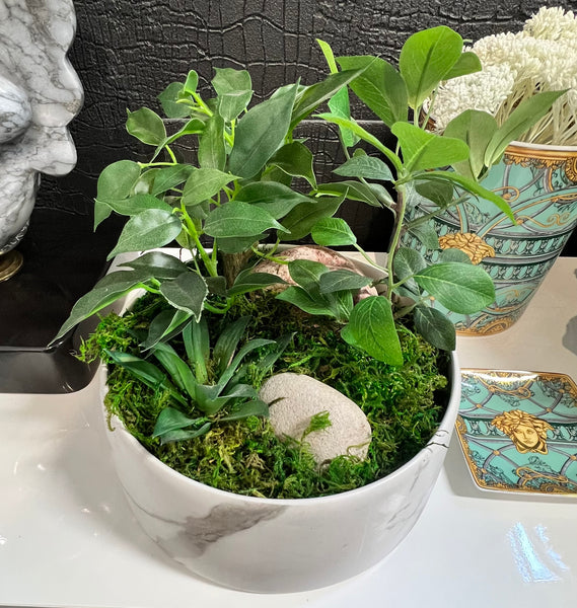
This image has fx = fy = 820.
Query: How far off is the white stone at <310, 403> from whoever took this picture? Round it. Tell me briefly.
Result: Somewhere near 70 centimetres.
Query: In this picture, how far from the camera is the spot at pixel <51, 28>? Round it. Tell me briefly.
Result: About 90 centimetres.
Query: Given 200 centimetres, is the spot at pixel <529, 402> nearer the camera than that? (yes/no)
Result: Yes.
Query: Am I right that the spot at pixel <375, 435> is closer to the camera than the spot at pixel <561, 402>, or not? (yes/no)
Result: Yes.
